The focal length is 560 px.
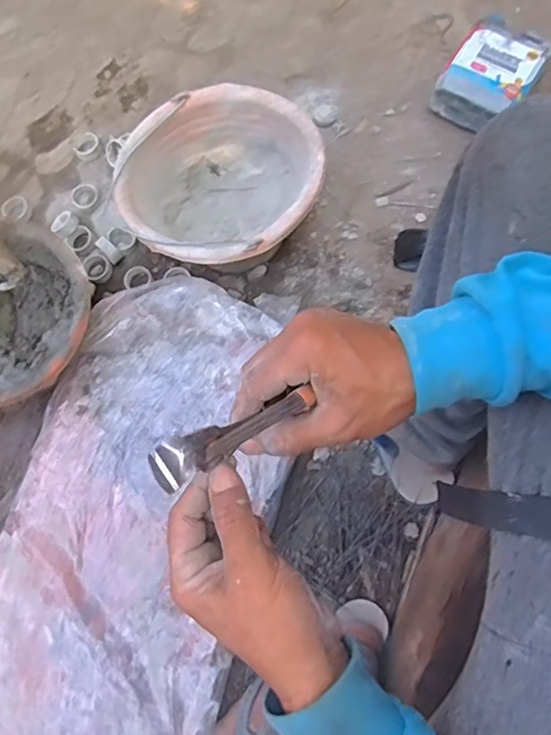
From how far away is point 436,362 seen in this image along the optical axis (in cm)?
31.7

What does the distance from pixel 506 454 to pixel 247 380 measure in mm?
195

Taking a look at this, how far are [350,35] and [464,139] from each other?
0.892ft

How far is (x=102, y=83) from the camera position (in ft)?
3.126

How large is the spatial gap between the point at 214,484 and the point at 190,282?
48.8cm

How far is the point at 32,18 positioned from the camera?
98.3 centimetres

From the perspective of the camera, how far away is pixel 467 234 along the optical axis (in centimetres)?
41.9

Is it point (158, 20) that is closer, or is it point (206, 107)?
point (206, 107)

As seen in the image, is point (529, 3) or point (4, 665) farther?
point (529, 3)

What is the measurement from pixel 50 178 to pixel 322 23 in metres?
0.526

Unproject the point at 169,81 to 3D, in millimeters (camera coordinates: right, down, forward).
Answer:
(-174, -469, 927)

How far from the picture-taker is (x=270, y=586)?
0.293 meters

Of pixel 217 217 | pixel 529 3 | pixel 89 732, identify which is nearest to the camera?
pixel 89 732

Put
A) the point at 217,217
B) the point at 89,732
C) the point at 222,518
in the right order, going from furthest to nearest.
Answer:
1. the point at 217,217
2. the point at 89,732
3. the point at 222,518

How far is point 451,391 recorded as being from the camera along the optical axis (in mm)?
325

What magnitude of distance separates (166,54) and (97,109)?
5.94 inches

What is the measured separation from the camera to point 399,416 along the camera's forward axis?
1.068 feet

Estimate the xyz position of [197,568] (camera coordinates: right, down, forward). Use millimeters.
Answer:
(-43, 112, 314)

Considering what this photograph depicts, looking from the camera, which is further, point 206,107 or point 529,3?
point 529,3

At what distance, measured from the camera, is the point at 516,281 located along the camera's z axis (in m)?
0.342

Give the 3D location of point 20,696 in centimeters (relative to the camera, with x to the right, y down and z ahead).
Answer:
(-30.7, 39.6, 67.8)

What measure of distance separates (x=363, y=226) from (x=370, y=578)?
50.6 centimetres

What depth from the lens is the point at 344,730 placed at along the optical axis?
0.285 meters
